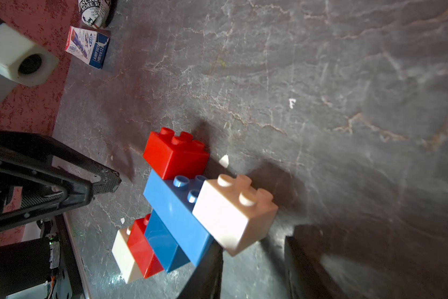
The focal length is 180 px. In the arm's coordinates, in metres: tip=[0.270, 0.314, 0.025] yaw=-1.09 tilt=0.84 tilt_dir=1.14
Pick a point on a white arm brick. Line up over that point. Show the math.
White arm brick: pixel (233, 212)
Going straight down, the gripper lands at: (265, 243)
Offset right in the picture ≈ 0.003 m
Offset up in the picture ≈ 0.021 m
Picture right, in the arm's axes = (cos(yaw), sin(yaw)) = (cos(-1.09), sin(-1.09)) = (0.462, -0.887)
Picture up, in the arm's axes = (-sin(yaw), cos(yaw)) = (0.887, 0.462)
Move = offset right * picture right + offset up * picture up = 0.003 * (0.462, -0.887) + 0.021 * (0.887, 0.462) = (0.020, 0.007) m
Goal = tip + move = (0.270, 0.314) + (0.020, 0.007) = (0.290, 0.321) m
Distance to move = sqrt(0.020^2 + 0.007^2) = 0.021 m
Lined up before the move (within 0.02 m)? 0.021 >= 0.02, so no
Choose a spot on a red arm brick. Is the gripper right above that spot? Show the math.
Red arm brick: pixel (175, 156)
Going straight down, the gripper lands at: (265, 243)
Offset right in the picture ≈ -0.046 m
Offset up in the picture ≈ 0.048 m
Picture right, in the arm's axes = (cos(yaw), sin(yaw)) = (cos(-1.09), sin(-1.09)) = (0.462, -0.887)
Picture up, in the arm's axes = (-sin(yaw), cos(yaw)) = (0.887, 0.462)
Move = offset right * picture right + offset up * picture up = -0.046 * (0.462, -0.887) + 0.048 * (0.887, 0.462) = (0.021, 0.063) m
Goal = tip + move = (0.270, 0.314) + (0.021, 0.063) = (0.291, 0.377) m
Distance to move = sqrt(0.021^2 + 0.063^2) = 0.066 m
Lined up (within 0.02 m)? 0.066 >= 0.02, so no
